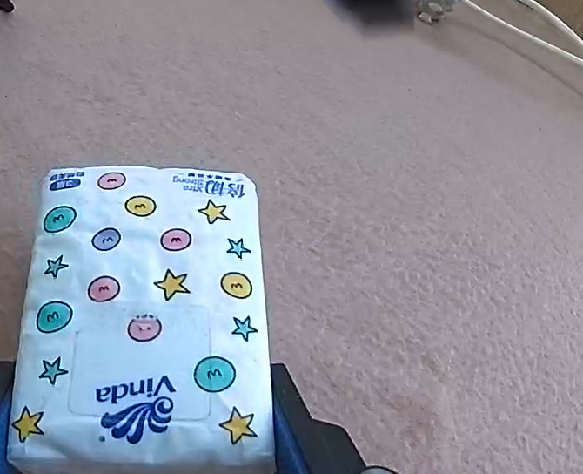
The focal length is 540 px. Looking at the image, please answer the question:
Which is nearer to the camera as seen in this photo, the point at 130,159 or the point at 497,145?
the point at 130,159

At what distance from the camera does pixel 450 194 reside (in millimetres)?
208

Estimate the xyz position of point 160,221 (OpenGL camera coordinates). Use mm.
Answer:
(-30, 4, -122)

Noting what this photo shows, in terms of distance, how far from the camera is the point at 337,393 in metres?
0.139

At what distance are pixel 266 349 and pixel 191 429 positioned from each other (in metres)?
0.023

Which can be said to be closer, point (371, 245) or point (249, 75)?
point (371, 245)

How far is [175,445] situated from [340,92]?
0.182 metres

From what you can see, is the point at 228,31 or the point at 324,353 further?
the point at 228,31

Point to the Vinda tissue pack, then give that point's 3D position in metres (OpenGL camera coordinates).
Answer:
(147, 321), at (-0.028, -0.017, -0.104)

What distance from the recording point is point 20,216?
14.7cm

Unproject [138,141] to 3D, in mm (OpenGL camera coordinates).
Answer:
(-53, 34, -182)

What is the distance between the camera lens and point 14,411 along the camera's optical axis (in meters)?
0.087

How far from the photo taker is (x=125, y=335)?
10.1 centimetres

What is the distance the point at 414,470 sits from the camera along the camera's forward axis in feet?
0.427

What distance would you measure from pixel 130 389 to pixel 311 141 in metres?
0.134

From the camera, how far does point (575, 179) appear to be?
247 millimetres

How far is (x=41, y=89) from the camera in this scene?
189 mm

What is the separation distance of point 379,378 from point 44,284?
92 mm
